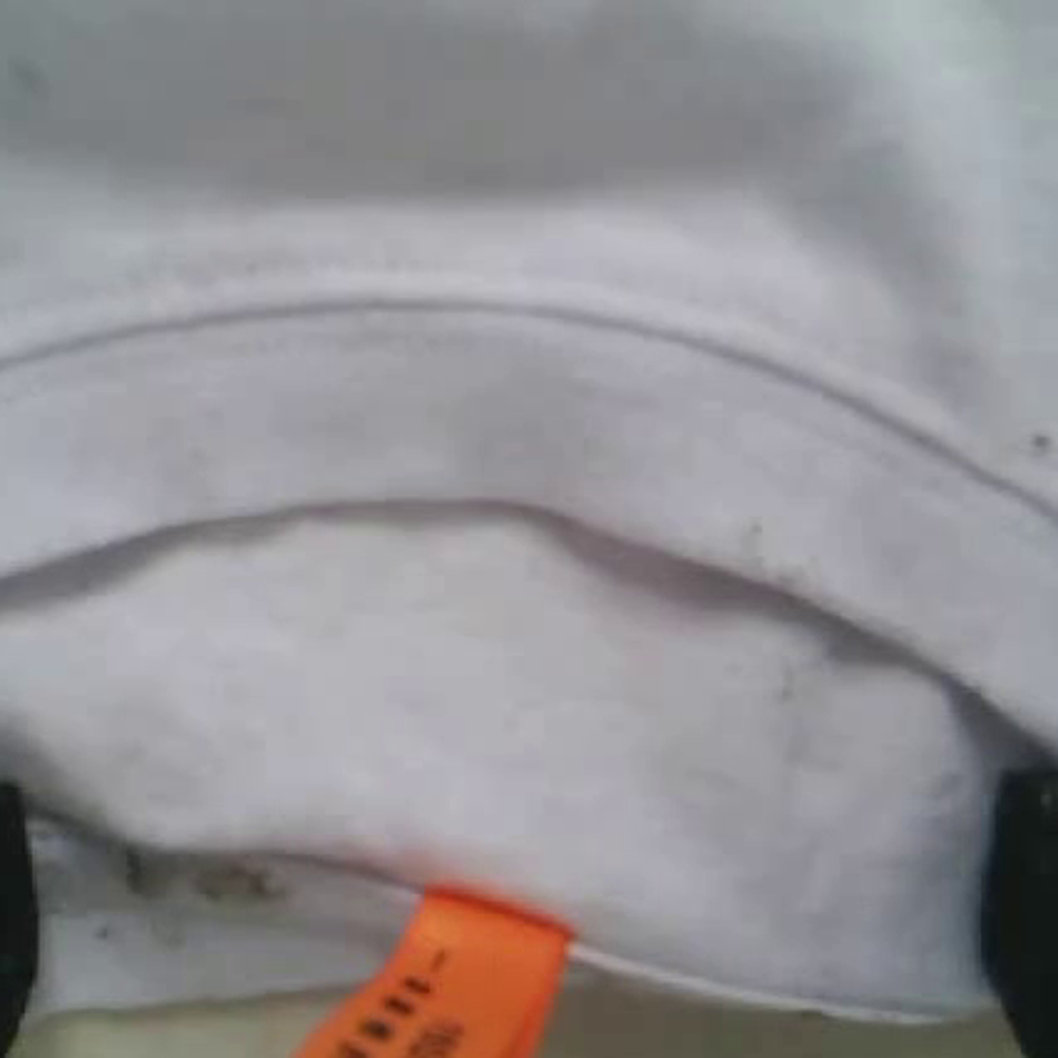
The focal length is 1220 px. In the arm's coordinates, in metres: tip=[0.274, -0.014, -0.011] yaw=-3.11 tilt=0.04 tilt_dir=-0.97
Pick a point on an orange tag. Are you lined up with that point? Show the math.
Orange tag: pixel (393, 1056)
Where the gripper would land: (516, 866)
Offset right in the image ≈ -0.009 m
Offset up in the image ≈ 0.000 m
Image right, in the arm's axes = (cos(yaw), sin(yaw)) = (cos(-3.11), sin(-3.11)) = (-1.000, -0.032)
Image up, in the arm's axes = (-sin(yaw), cos(yaw)) = (0.032, -1.000)
Move = offset right × image right + offset up × image up = -0.009 × (-1.000, -0.032) + 0.000 × (0.032, -1.000) = (0.009, 0.000) m
Goal = tip + move = (0.274, -0.014) + (0.009, 0.000) = (0.283, -0.014) m
Length of the move = √(0.009² + 0.000²) = 0.009 m
Lined up (within 0.02 m)? 0.009 < 0.02, so yes
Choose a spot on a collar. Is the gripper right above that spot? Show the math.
Collar: pixel (458, 401)
Where the gripper would land: (516, 866)
Offset right in the image ≈ -0.006 m
Offset up in the image ≈ 0.044 m
Image right, in the arm's axes = (cos(yaw), sin(yaw)) = (cos(-3.11), sin(-3.11)) = (-1.000, -0.032)
Image up, in the arm's axes = (-sin(yaw), cos(yaw)) = (0.032, -1.000)
Move = offset right × image right + offset up × image up = -0.006 × (-1.000, -0.032) + 0.044 × (0.032, -1.000) = (0.007, -0.044) m
Goal = tip + move = (0.274, -0.014) + (0.007, -0.044) = (0.281, -0.058) m
Length of the move = √(0.007² + (-0.044)²) = 0.045 m
Lined up (within 0.02 m)? 0.045 ≥ 0.02, so no
